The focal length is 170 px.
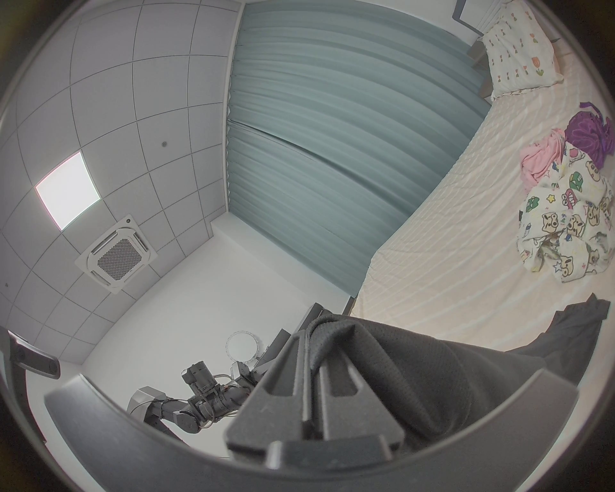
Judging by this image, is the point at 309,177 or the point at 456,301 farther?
the point at 309,177

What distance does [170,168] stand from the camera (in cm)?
158.3

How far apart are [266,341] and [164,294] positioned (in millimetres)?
1924

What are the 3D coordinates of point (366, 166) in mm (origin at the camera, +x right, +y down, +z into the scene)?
(567, -758, 1422)

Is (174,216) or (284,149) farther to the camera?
(174,216)

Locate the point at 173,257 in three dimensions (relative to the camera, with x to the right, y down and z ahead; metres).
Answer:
(-2.336, 0.185, 2.426)

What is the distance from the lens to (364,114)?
1.14m

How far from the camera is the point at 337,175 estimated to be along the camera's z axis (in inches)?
64.59

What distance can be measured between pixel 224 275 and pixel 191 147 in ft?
6.77

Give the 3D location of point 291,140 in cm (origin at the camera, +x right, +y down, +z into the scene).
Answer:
(-17.1, -116.1, 163.3)

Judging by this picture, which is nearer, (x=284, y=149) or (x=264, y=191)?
(x=284, y=149)

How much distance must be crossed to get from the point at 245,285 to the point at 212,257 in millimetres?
865

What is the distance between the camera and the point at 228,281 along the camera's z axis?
268.2cm

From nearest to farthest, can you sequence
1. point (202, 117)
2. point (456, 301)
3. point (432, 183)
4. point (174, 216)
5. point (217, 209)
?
point (456, 301)
point (432, 183)
point (202, 117)
point (174, 216)
point (217, 209)

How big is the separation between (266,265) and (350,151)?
207.6 cm

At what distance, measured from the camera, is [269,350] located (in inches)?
75.96

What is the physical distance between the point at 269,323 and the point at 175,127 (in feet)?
9.73

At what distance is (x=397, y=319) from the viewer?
604mm

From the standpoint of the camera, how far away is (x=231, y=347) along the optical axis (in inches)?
82.99

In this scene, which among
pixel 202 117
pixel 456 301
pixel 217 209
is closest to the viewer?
pixel 456 301

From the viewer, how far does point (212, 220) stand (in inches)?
114.66

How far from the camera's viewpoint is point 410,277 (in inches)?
28.21

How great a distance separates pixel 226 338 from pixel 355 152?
2.92m
